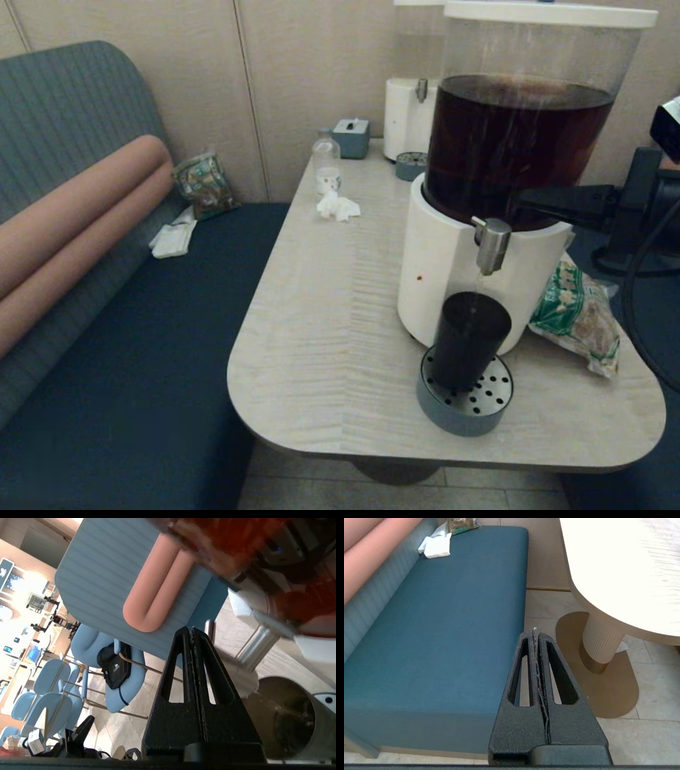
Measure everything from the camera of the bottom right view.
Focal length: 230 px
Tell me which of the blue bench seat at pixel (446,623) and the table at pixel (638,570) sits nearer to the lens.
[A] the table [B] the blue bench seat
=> [A]
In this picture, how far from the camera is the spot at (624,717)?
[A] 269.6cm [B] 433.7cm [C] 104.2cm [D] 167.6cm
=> [C]
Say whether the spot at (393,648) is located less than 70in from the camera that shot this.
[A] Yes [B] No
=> [A]
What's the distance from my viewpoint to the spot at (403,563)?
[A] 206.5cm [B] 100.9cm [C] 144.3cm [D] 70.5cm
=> [B]
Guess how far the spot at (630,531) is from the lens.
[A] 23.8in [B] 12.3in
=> [A]
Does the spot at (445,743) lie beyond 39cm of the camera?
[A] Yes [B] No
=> [A]
